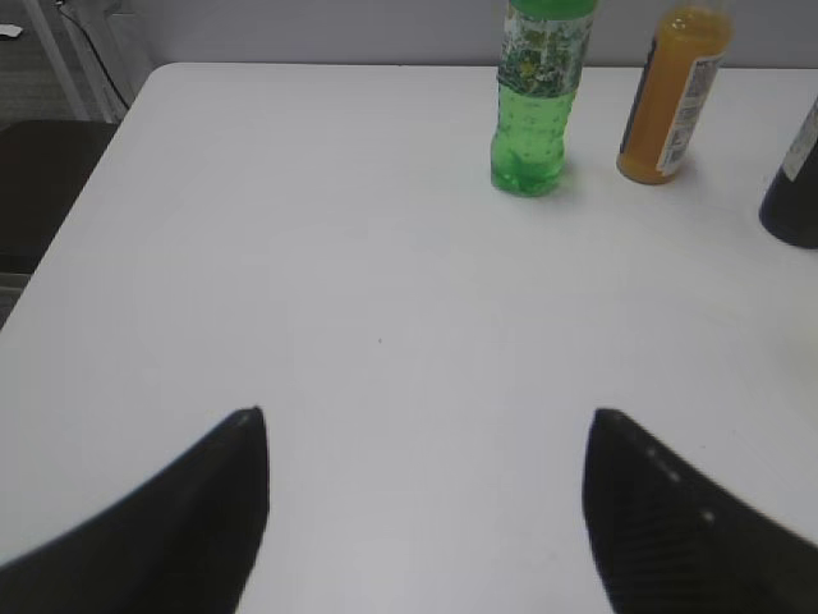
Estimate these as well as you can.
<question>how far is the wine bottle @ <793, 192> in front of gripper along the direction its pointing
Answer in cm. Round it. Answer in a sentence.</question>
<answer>The fingertips would draw level with the wine bottle @ <793, 192> after a forward move of 33 cm.</answer>
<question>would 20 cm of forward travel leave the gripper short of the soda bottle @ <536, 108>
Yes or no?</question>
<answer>Yes.</answer>
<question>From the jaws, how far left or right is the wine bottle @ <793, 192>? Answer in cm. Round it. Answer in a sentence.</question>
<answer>Centering the tool tip on the wine bottle @ <793, 192> calls for a sideways translation of 26 cm to the right.</answer>
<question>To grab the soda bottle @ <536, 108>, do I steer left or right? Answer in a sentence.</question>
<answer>The side of the gripper that the soda bottle @ <536, 108> is on is the right.</answer>
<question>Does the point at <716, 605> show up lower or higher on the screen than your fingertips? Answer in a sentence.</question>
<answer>In the image, the point at <716, 605> appears lower than the fingertips.</answer>
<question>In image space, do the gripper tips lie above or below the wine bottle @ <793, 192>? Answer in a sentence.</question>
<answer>The gripper tips appear below the wine bottle @ <793, 192> in the photo.</answer>
